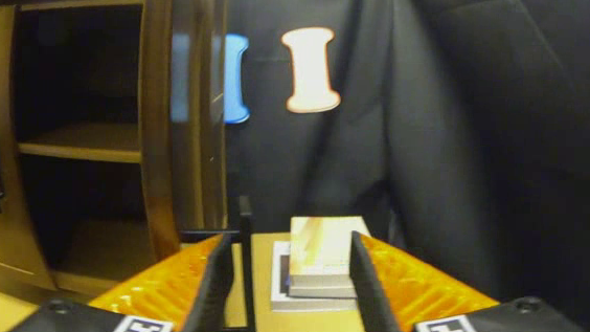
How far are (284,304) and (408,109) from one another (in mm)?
725

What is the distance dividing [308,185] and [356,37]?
633 mm

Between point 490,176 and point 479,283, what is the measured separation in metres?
0.313

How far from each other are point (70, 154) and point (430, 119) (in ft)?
2.881

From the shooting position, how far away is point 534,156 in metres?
0.566

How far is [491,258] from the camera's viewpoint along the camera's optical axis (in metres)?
0.695

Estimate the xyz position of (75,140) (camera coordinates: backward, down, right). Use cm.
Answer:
(-40.0, -2.3, -30.6)

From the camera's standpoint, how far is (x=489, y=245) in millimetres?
706

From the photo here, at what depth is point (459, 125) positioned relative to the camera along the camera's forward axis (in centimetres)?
79.5

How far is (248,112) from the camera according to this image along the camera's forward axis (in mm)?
1092

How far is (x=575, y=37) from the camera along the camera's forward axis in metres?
0.402

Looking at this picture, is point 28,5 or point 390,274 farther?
point 28,5

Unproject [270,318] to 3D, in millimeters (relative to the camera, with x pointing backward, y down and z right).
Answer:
(-597, 343, -46)

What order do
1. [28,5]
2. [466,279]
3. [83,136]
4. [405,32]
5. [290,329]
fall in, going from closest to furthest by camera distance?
[28,5] → [83,136] → [290,329] → [466,279] → [405,32]

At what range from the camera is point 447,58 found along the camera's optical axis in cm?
80.0

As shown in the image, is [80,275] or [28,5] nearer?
[28,5]

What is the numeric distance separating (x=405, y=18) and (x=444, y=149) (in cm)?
50.9

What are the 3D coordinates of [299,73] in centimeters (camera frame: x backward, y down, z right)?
(-109.2, -35.0, 1.6)

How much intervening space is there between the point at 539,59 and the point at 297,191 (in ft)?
2.972

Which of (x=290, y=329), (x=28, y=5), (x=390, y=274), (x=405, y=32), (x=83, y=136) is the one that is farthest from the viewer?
(x=405, y=32)

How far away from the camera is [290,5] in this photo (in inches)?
40.62

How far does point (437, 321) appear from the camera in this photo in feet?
0.253

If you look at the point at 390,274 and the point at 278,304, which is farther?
the point at 278,304
